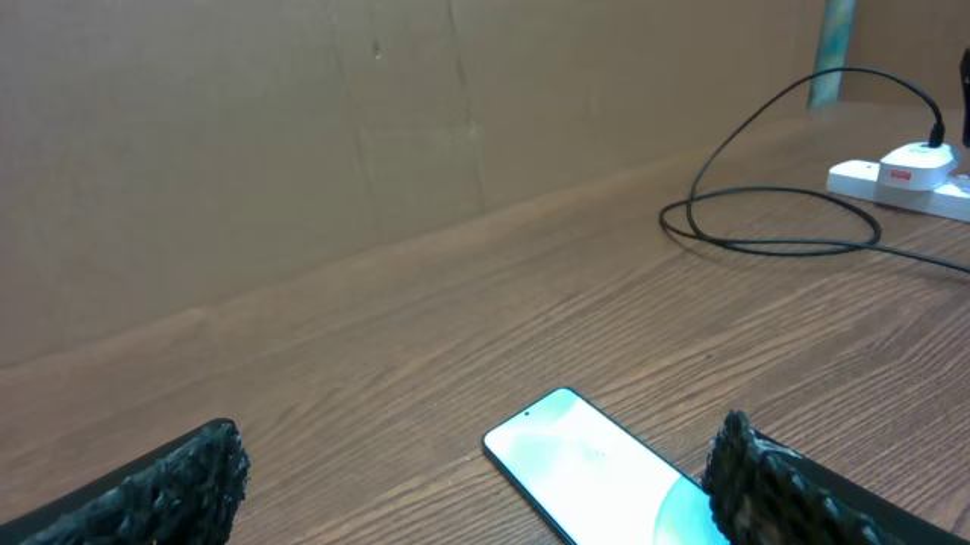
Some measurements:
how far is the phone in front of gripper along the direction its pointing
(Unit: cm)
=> 11.4
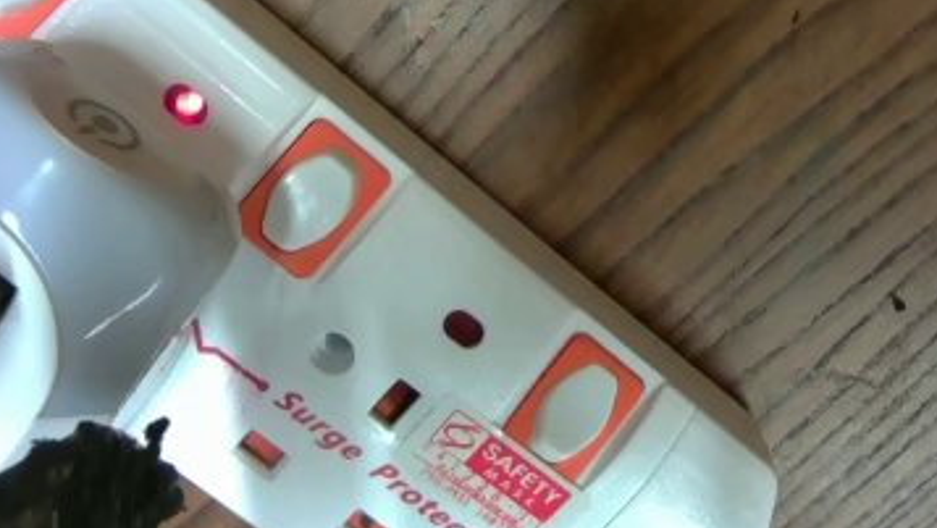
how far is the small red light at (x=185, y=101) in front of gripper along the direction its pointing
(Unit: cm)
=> 5.0
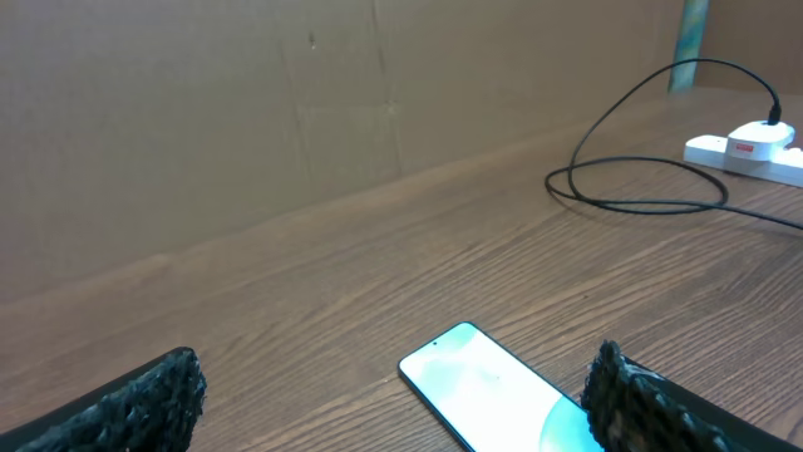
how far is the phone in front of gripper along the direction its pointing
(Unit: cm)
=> 11.7
